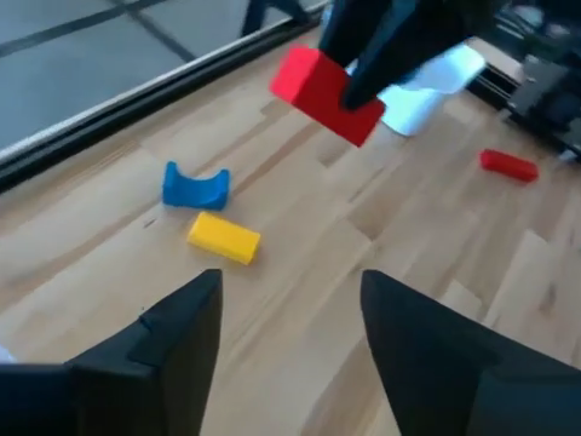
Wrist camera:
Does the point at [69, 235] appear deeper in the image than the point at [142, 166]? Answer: No
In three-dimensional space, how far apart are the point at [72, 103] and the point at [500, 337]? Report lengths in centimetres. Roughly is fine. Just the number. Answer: 180
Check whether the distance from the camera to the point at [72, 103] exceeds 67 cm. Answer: Yes
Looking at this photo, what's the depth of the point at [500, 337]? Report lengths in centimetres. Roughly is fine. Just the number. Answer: 7
